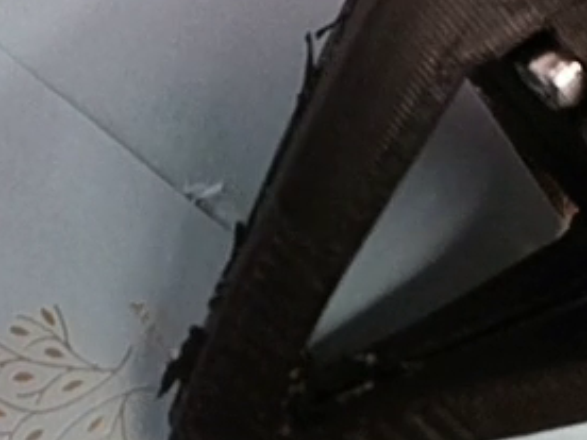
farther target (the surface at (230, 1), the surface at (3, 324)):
the surface at (230, 1)
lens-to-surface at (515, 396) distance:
76 millimetres
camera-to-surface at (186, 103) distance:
119 millimetres
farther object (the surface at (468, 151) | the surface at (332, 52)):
the surface at (468, 151)
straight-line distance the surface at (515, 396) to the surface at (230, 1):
88 millimetres
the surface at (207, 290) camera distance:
107 millimetres
